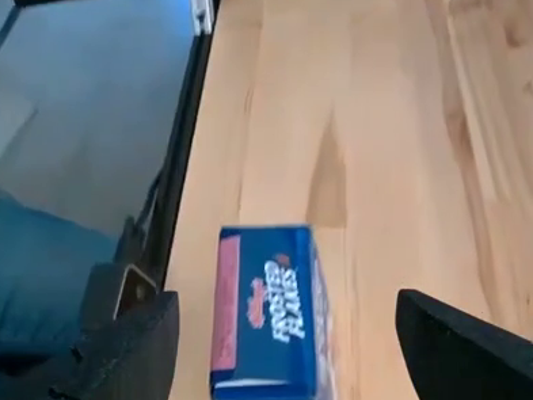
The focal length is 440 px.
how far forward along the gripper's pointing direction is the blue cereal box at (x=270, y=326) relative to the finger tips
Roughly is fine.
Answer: 4 cm
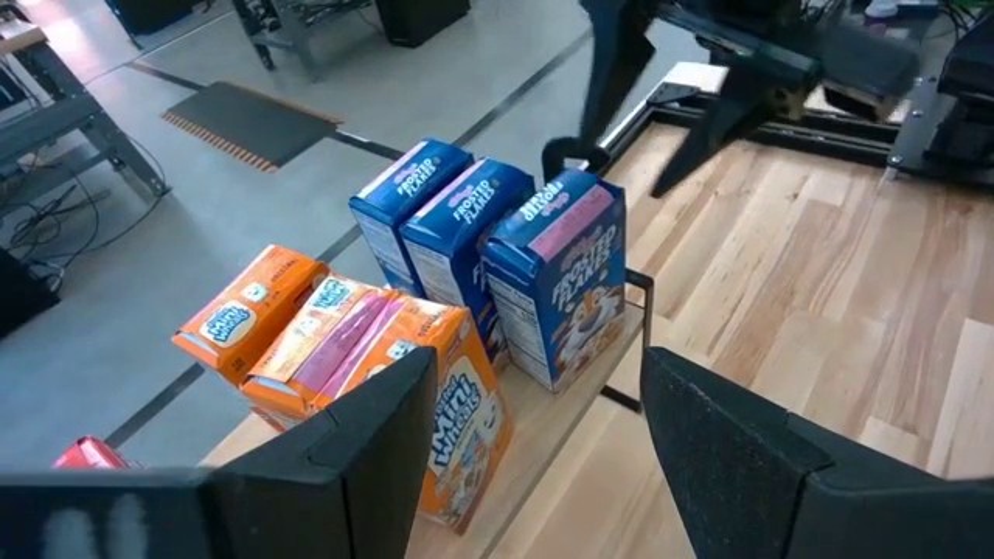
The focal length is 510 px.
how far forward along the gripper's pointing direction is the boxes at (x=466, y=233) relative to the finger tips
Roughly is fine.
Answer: 16 cm
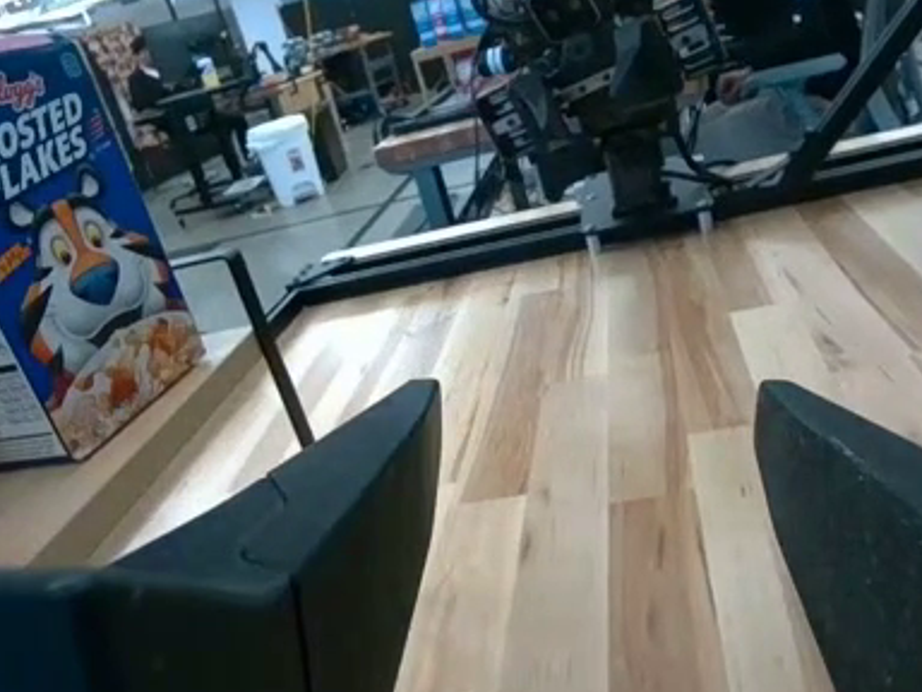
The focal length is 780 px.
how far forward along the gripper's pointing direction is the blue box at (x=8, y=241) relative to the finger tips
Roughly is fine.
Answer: 12 cm
